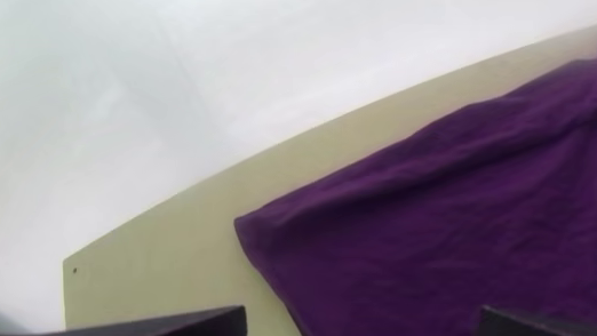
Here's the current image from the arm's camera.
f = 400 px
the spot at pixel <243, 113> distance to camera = 56.0 centimeters
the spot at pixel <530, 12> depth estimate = 56.1 centimeters
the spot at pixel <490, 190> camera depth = 32.7 centimeters
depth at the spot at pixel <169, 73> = 48.1 centimeters
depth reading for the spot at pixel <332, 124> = 43.8 centimeters
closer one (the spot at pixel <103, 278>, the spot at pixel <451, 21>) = The spot at pixel <103, 278>
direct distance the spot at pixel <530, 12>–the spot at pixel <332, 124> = 43.8 centimeters
